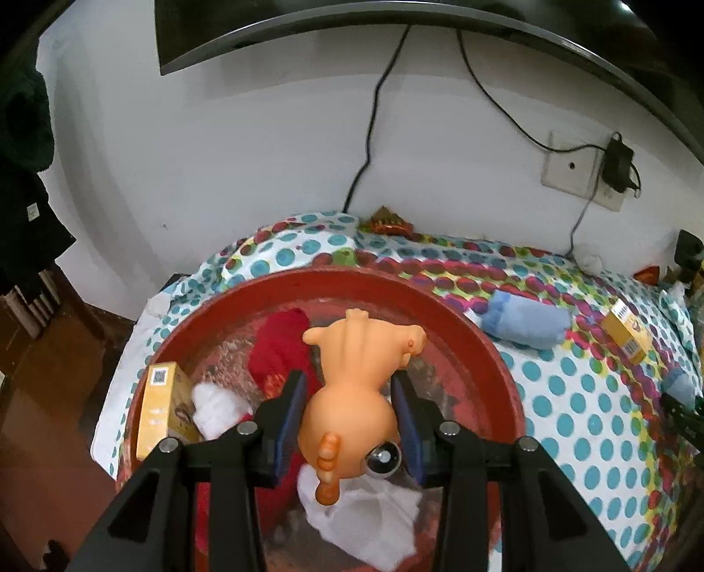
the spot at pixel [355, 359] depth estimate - 4.3in
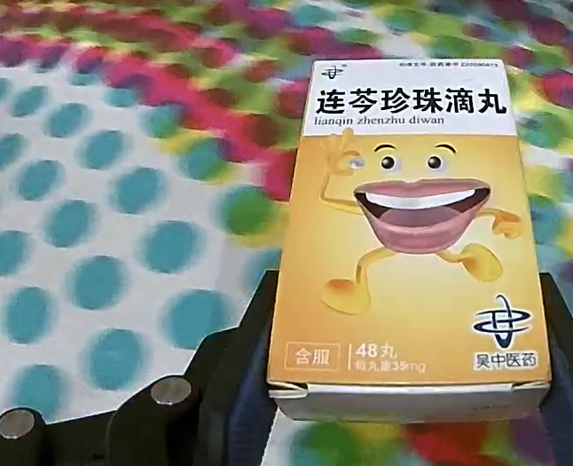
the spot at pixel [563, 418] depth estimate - 3.2in
